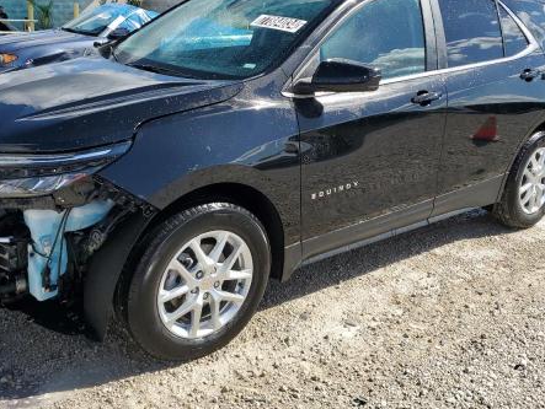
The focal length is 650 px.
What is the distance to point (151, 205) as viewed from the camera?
107 inches

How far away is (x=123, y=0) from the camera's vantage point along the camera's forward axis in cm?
2223

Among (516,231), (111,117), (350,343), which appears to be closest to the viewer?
(111,117)

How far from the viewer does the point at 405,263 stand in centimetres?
442

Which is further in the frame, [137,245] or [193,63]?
[193,63]

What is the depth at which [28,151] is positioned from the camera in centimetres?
264

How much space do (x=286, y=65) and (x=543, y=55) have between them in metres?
2.42

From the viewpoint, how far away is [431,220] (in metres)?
4.20

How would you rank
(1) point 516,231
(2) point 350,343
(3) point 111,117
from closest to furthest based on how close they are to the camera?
(3) point 111,117
(2) point 350,343
(1) point 516,231

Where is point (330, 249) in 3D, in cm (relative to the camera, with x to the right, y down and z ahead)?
(32, 25, 361)

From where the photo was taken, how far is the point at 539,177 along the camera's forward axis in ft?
16.2

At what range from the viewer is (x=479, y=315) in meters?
3.77

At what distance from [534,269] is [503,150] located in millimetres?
817

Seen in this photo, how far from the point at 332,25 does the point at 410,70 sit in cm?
64

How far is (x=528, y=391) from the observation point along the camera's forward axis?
3.07 m

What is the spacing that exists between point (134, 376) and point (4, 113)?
134 centimetres

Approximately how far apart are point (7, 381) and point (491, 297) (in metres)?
2.71

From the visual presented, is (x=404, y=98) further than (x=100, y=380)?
Yes

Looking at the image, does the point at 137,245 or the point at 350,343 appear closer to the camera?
the point at 137,245

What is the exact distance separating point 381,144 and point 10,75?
2063mm

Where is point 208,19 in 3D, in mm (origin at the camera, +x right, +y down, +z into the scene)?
(-392, -1139, 3952)

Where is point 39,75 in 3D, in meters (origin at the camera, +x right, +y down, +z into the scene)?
(-1.23, -0.68, 3.41)

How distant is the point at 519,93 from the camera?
447cm
